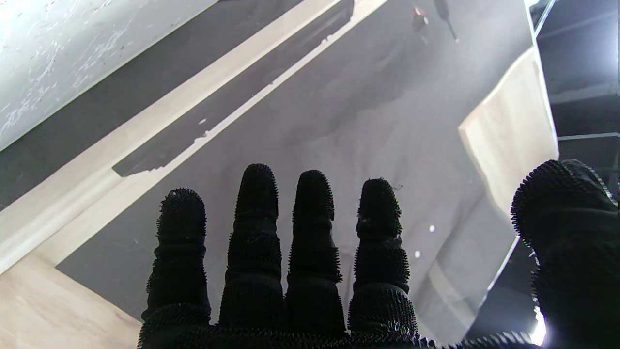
Query: Distance between the spot at pixel (x=353, y=194) and the spot at pixel (x=110, y=236) please
Give it in meters. A rough figure will do. Number only.
Result: 0.48
Query: Distance between the spot at pixel (x=352, y=17) and the spot at pixel (x=601, y=106) please
Give it in meters. A rough figure will do. Number only.
Result: 3.49
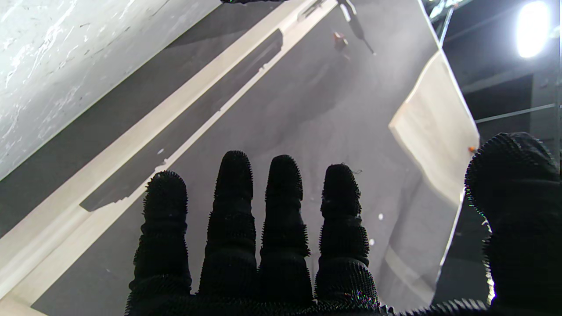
Query: Distance between the spot at pixel (x=113, y=200) and the spot at pixel (x=453, y=48) please
Give it in meters. A rough figure will do. Number only.
Result: 4.14
Query: Distance between the spot at pixel (x=399, y=281) and the spot at pixel (x=55, y=238) please
Give it in meters. A rough figure will do. Number only.
Result: 0.93
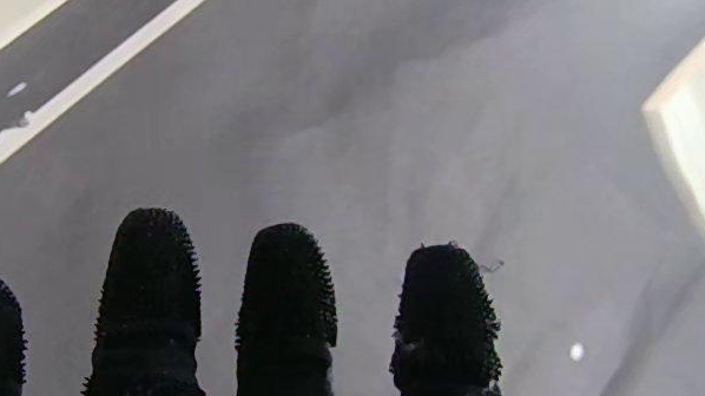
Query: Distance between the spot at pixel (x=379, y=103) and the spot at pixel (x=81, y=105) please
Give it in meters. A rough figure will do. Number only.
Result: 0.28
Query: Distance between the spot at pixel (x=71, y=357) and the spot at pixel (x=126, y=86) please
Give it in meters. A rough figure will do. Number only.
Result: 0.21
